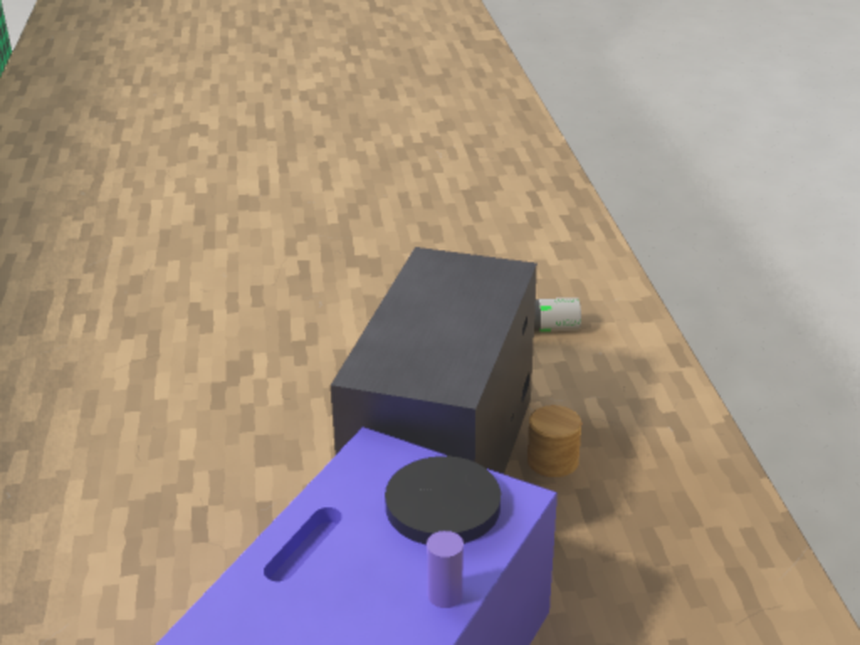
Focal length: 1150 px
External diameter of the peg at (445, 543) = 1.4 centimetres
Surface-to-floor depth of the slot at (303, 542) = 0.9 centimetres
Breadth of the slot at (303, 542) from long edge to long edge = 1.3 centimetres
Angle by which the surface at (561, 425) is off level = 1°
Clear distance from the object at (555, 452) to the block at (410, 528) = 8.7 centimetres
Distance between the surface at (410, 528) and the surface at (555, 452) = 15.7 centimetres
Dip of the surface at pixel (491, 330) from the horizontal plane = 0°
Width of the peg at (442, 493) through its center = 4.9 centimetres
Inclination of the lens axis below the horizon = 33°
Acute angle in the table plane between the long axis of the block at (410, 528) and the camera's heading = 29°
